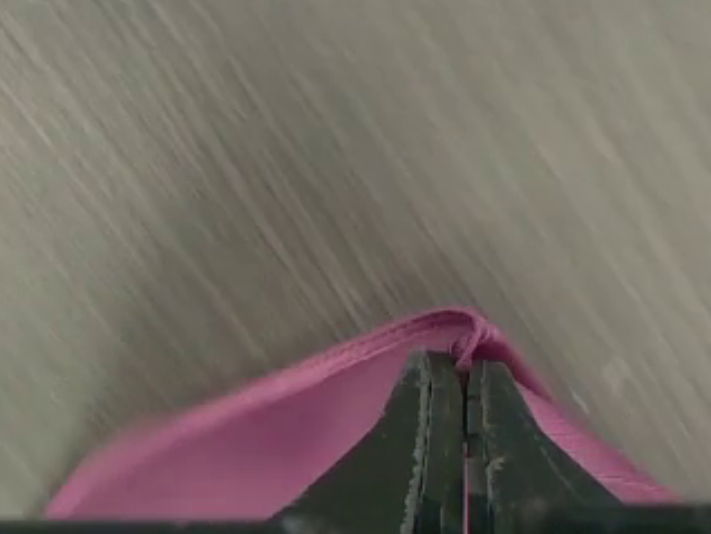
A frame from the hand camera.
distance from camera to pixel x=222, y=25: 28.1 centimetres
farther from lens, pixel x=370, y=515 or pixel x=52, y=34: pixel x=52, y=34
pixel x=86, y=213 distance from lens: 27.8 centimetres
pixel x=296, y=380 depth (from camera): 29.0 centimetres
